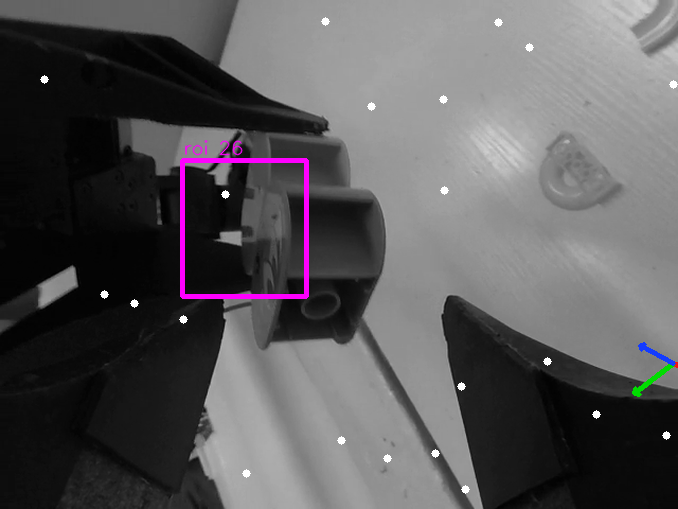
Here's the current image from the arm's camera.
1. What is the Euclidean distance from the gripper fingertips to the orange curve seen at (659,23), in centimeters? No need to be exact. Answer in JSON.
{"result_cm": 24}
